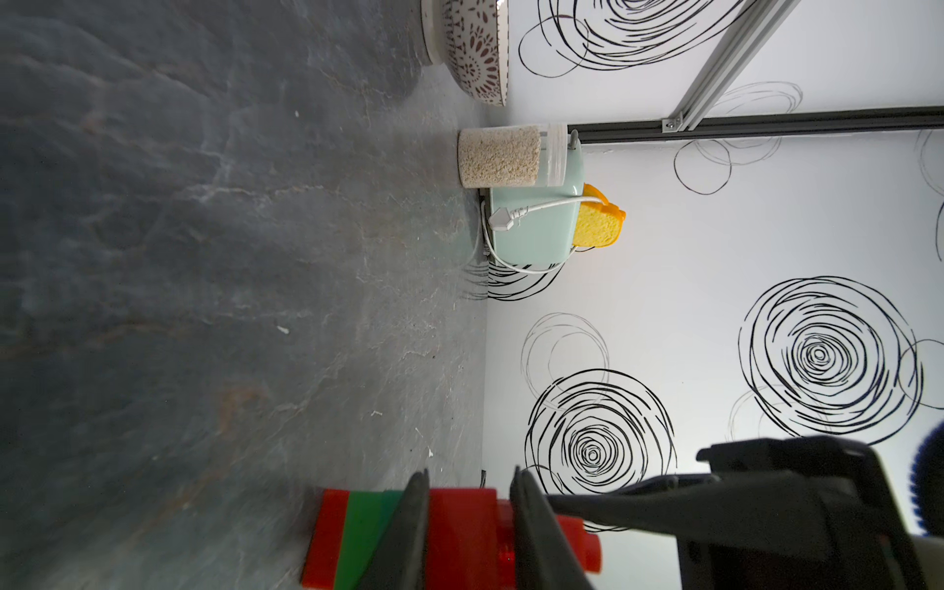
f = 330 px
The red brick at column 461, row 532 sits 0.01 meters from the gripper's fingertips.
